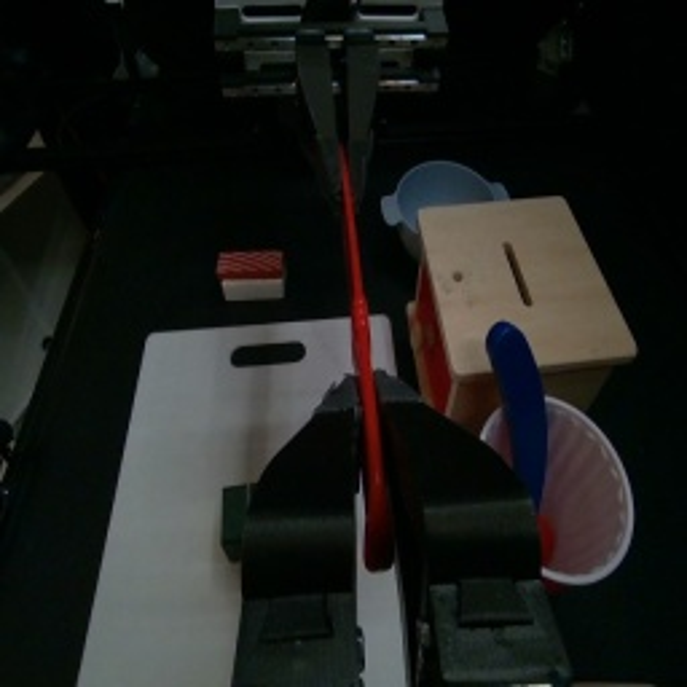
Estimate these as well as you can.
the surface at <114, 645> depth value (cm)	32
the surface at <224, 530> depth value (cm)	33
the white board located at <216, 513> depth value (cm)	37
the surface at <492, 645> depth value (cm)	7
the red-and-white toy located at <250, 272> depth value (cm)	47
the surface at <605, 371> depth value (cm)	31
